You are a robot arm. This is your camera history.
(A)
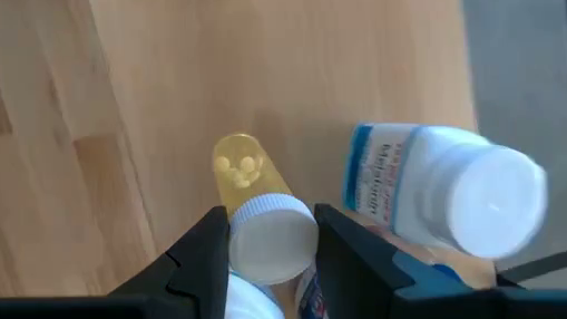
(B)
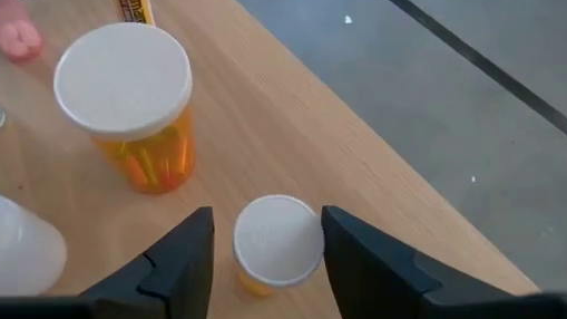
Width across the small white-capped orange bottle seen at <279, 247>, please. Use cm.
That'd be about 2.5 cm.
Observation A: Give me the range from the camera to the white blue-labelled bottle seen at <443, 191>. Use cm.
Maybe 12.3 cm.
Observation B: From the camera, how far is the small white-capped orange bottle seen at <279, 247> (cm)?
10.0 cm from the camera.
